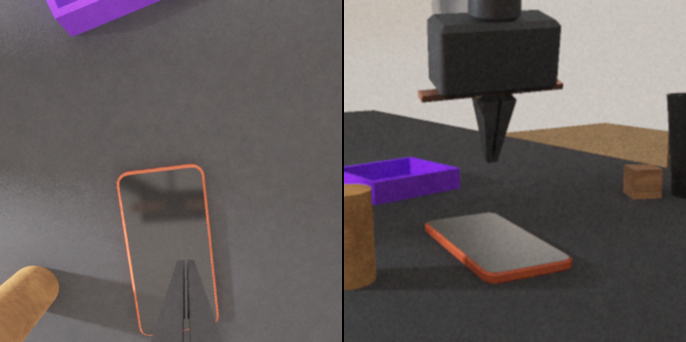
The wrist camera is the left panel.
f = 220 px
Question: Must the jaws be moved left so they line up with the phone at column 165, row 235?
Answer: Yes

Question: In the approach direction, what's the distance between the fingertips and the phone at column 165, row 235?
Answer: 5.3 centimetres

